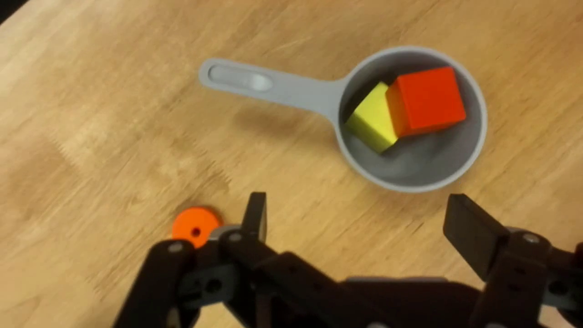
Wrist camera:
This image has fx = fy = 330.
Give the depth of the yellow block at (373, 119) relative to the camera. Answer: 21.7cm
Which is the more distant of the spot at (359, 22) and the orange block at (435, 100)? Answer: The spot at (359, 22)
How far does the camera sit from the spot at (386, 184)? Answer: 19.4cm
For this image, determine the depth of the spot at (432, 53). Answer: 19.5cm
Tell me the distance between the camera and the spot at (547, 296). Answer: 11.2cm
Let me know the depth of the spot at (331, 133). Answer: 25.4cm
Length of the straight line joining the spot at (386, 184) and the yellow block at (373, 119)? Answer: 4.7cm
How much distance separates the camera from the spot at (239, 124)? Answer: 25.7cm
